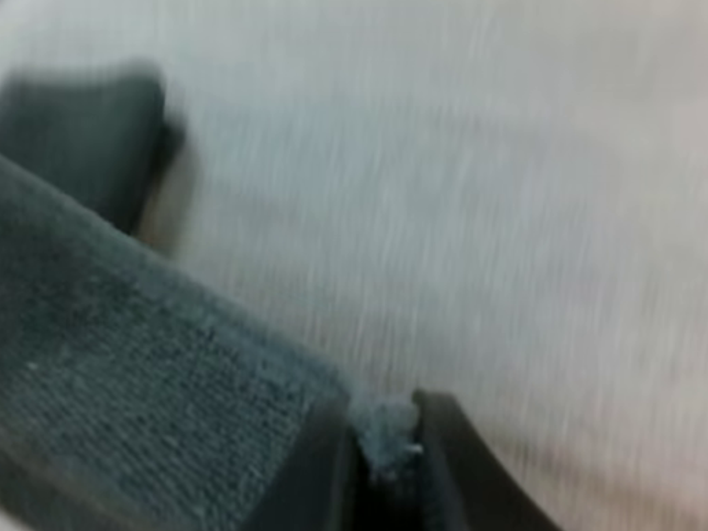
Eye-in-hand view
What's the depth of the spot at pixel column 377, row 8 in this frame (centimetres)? About 63.2 cm.
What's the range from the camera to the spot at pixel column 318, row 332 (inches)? About 20.5 in.
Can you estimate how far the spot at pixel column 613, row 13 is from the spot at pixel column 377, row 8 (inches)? About 6.7 in.
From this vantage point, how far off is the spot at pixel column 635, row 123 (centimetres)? About 53.1 cm.
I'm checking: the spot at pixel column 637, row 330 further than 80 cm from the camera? No.
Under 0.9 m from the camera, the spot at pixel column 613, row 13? Yes.
